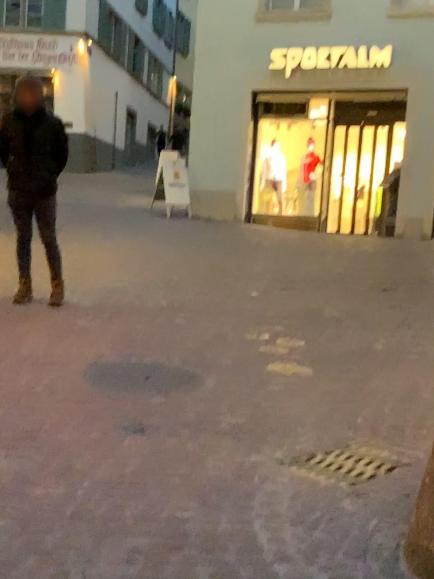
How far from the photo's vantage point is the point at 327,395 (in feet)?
14.6

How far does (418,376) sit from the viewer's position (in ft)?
16.1

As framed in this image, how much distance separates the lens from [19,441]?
3368 millimetres

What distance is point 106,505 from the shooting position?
9.09ft

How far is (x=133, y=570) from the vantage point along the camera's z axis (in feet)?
7.65

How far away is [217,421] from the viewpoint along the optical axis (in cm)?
388

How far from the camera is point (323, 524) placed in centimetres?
277

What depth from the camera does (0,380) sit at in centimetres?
419
